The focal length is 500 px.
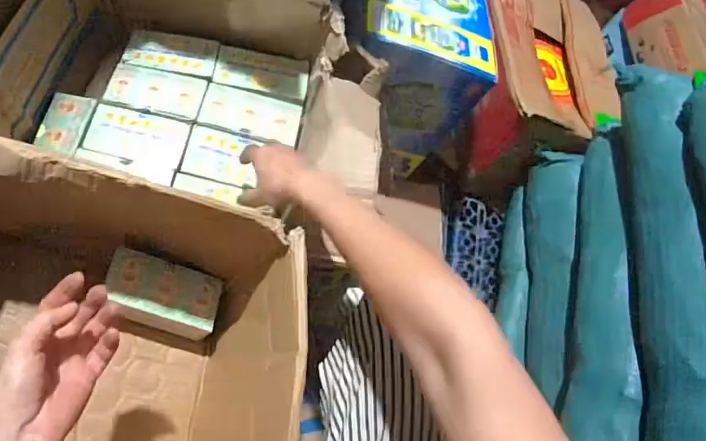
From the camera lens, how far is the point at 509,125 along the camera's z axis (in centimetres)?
103.4

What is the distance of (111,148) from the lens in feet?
1.952

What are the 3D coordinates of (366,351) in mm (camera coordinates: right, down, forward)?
(15, 122, 462)

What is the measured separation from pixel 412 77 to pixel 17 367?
2.196ft

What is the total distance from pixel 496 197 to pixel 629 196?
444mm

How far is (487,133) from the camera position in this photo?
103.4 centimetres

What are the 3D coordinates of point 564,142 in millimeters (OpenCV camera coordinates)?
(407, -148, 889)

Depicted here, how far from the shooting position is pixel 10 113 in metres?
0.511

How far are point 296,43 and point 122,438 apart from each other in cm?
59.4

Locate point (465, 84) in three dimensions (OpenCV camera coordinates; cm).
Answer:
(17.9, -20.9, 74.9)

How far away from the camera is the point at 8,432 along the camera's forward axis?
0.242 m

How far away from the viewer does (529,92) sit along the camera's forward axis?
2.887 feet

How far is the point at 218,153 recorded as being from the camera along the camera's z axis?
637mm

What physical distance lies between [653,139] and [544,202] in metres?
0.303

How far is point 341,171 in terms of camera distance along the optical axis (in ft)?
1.877

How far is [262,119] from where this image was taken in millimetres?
680
